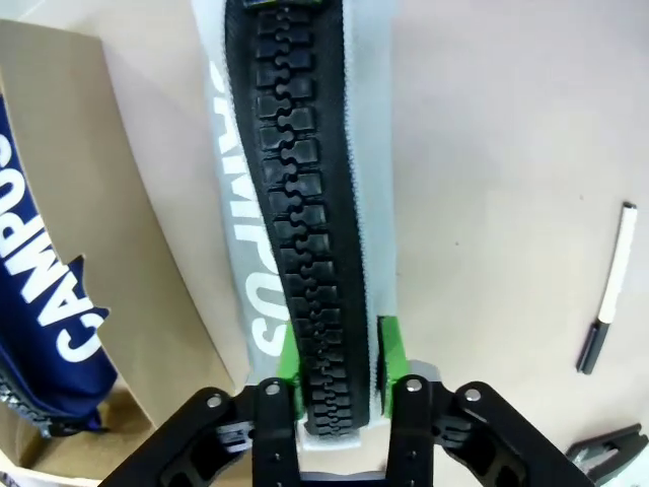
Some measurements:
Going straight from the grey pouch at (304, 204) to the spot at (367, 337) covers 2 inches.
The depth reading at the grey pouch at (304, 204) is 3 inches.
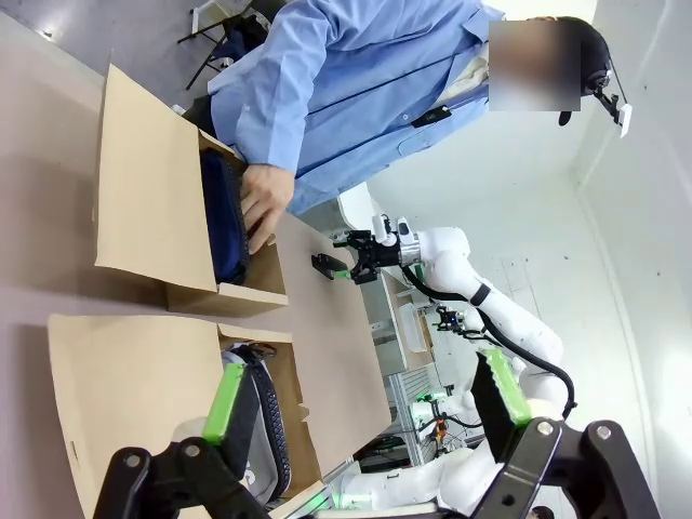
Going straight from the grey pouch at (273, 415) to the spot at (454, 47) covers 27 inches.
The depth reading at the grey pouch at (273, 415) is 18 inches.
